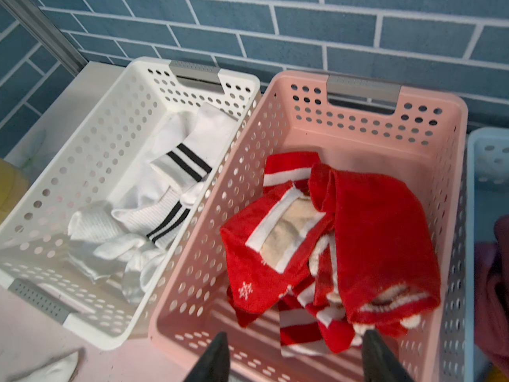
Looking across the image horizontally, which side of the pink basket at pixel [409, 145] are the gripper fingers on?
left

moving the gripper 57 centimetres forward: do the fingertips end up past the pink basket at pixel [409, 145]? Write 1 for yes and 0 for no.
1

